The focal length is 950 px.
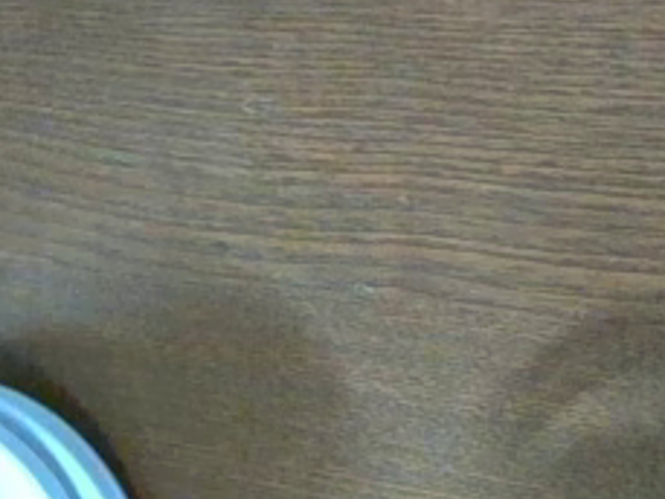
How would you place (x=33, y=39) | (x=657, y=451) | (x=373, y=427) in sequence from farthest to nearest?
(x=33, y=39), (x=373, y=427), (x=657, y=451)

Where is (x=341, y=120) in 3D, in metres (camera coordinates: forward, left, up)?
(0.295, -0.003, 0.039)

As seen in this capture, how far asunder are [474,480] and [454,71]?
12.2cm

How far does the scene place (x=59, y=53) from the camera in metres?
0.334

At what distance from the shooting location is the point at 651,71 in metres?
0.261

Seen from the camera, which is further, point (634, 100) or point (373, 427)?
point (373, 427)

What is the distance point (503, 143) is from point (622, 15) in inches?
1.88

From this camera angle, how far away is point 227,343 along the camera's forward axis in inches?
12.19

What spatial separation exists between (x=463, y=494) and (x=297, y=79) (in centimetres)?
13.8

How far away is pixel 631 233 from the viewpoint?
0.262 metres

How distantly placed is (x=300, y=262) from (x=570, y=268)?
0.085 meters

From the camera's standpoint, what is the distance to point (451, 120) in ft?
0.926

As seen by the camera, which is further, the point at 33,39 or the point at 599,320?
the point at 33,39

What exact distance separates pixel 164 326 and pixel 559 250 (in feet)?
0.436

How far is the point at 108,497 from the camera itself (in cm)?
30.5

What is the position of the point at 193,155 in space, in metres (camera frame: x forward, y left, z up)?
(0.314, 0.044, 0.030)

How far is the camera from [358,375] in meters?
0.293

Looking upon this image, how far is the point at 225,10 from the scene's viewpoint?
31.0cm

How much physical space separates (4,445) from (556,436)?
0.170 metres

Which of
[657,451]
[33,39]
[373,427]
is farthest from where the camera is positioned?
[33,39]

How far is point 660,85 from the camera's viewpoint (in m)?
0.260

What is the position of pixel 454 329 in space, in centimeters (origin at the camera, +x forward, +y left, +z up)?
(28.1, -3.7, -2.4)
